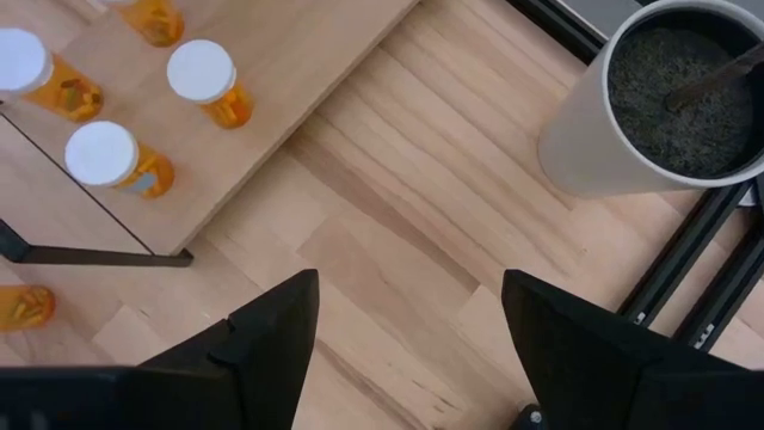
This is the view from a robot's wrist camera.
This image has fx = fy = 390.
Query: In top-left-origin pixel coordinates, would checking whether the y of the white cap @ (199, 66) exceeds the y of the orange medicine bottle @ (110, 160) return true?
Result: no
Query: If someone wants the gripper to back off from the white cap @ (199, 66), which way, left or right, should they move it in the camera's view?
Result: right
